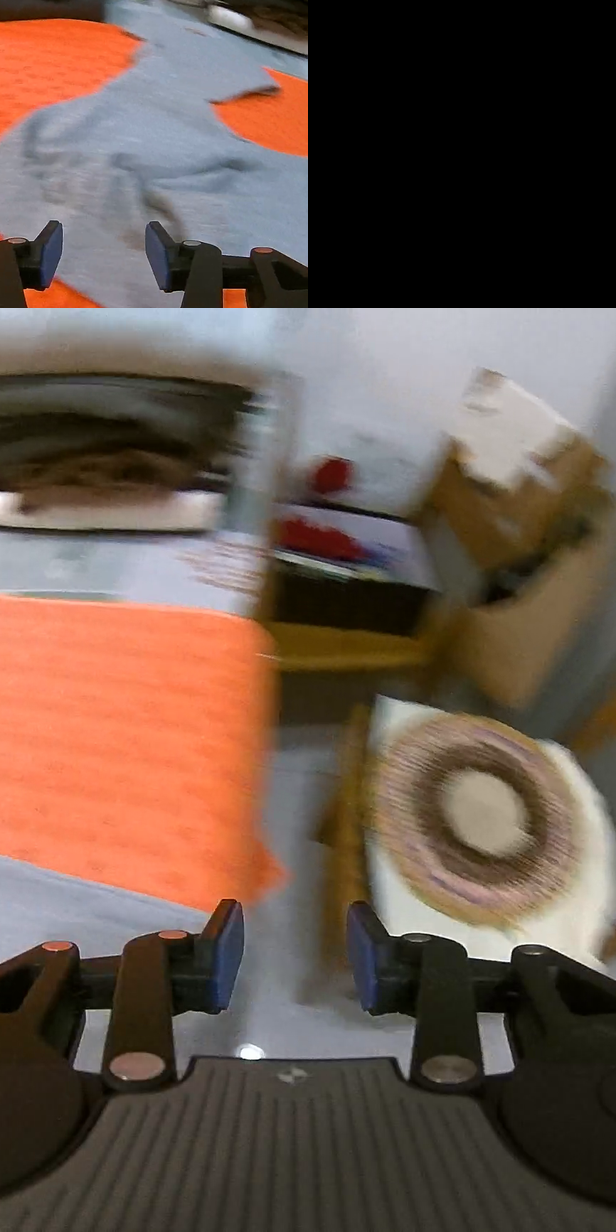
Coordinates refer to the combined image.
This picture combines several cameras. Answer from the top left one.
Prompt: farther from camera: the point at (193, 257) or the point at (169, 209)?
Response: The more distant is the point at (169, 209).

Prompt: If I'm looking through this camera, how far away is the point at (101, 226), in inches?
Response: Approximately 10.2 in.

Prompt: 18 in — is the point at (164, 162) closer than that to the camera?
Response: yep

